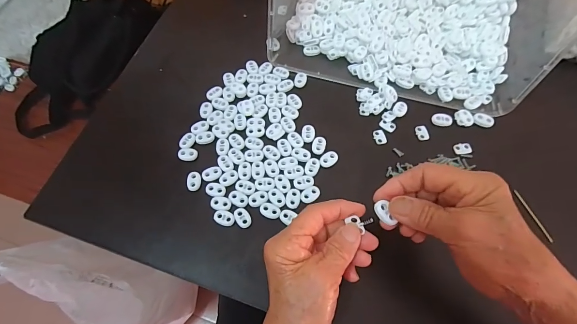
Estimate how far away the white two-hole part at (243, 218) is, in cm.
32.7
